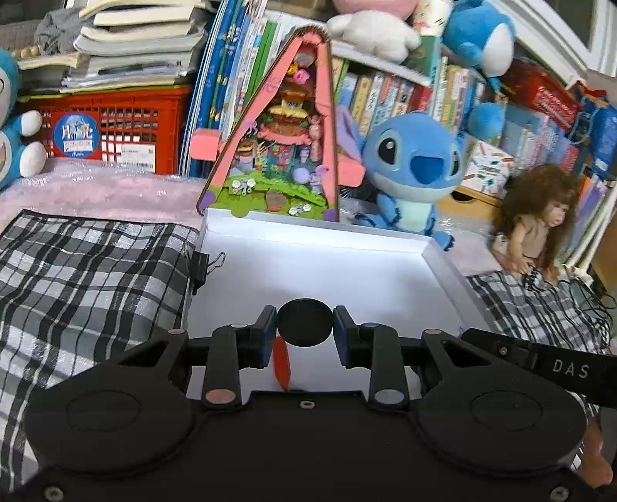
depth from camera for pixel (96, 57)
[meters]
About 0.257 m.
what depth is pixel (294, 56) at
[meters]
About 0.256 m.
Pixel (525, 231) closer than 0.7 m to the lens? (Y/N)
Y.
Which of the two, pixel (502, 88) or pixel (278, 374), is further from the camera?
Pixel (502, 88).
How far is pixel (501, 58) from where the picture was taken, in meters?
About 0.383 m.
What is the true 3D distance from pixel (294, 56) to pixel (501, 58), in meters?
About 0.454 m.
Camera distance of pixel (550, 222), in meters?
About 0.407 m.
